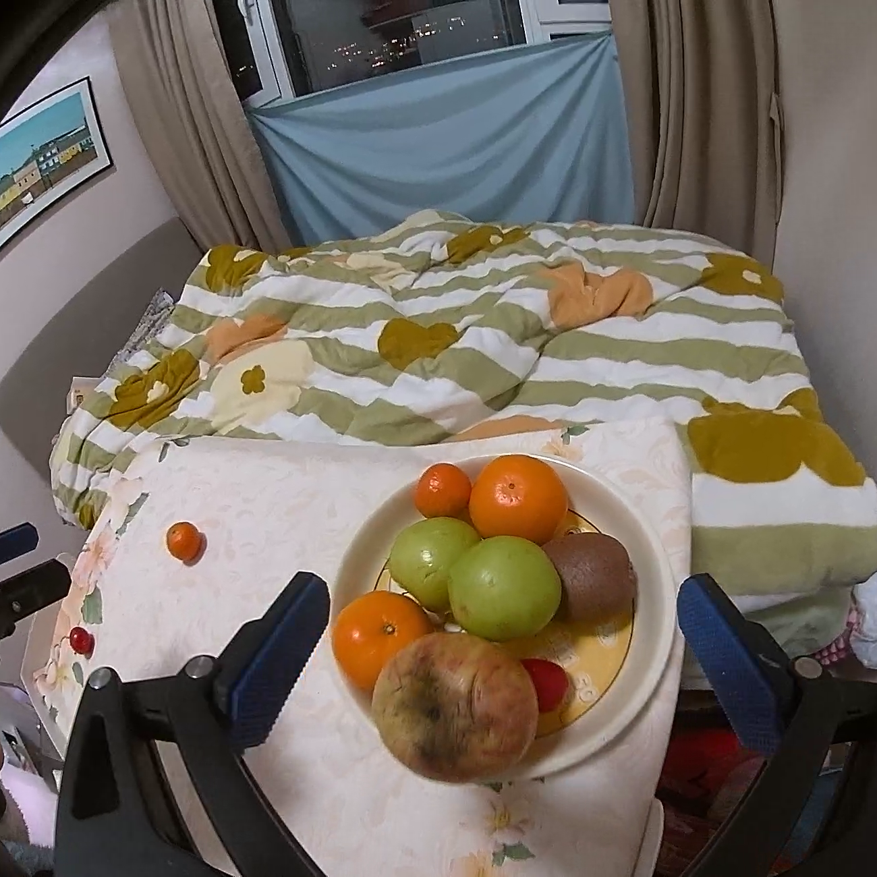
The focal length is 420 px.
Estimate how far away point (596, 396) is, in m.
0.589
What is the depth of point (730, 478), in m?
0.394
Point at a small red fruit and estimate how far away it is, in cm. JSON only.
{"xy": [550, 680], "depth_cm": 18.7}
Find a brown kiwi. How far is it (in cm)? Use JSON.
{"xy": [595, 567], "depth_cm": 20.4}
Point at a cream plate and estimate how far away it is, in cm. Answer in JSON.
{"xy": [595, 498], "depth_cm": 25.3}
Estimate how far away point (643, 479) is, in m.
0.276
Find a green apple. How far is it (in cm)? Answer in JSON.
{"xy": [505, 589], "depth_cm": 17.7}
